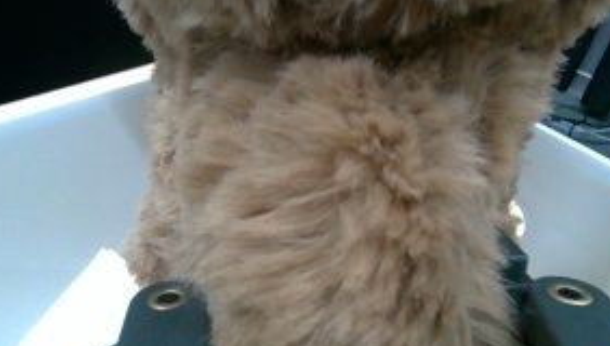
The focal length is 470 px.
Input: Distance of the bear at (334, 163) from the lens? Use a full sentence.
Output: The range from the camera to the bear at (334, 163) is 6.5 centimeters.
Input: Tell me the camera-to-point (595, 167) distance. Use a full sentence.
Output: From where the picture was taken, point (595, 167) is about 18.0 centimeters away.
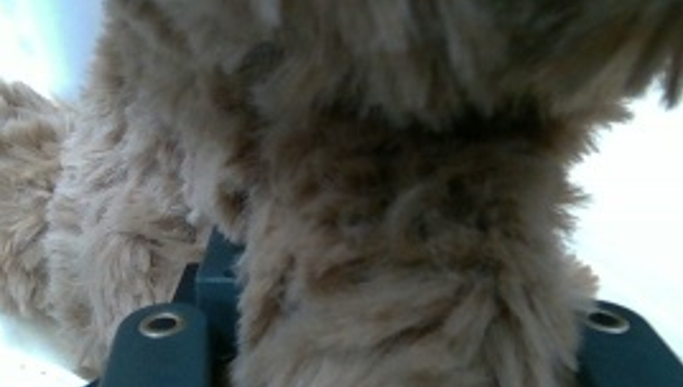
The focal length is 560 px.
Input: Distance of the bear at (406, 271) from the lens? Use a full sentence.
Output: The range from the camera to the bear at (406, 271) is 6.6 centimeters.
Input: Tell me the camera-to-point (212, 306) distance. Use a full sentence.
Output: From where the picture was taken, point (212, 306) is about 7.5 centimeters away.
